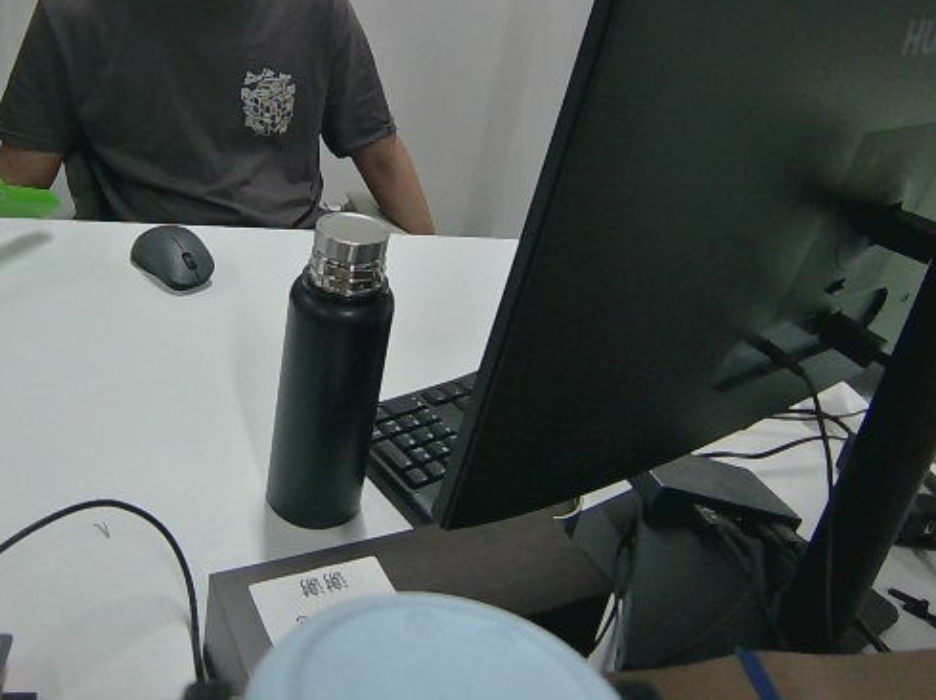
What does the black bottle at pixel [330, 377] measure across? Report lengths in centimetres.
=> Around 6.9 centimetres, I'd say.
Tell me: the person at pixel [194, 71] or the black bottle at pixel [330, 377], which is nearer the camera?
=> The black bottle, I think.
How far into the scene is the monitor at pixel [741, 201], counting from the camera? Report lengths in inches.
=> 17.1 inches, roughly.
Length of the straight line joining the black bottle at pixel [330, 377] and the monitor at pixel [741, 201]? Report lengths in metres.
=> Around 0.272 metres.
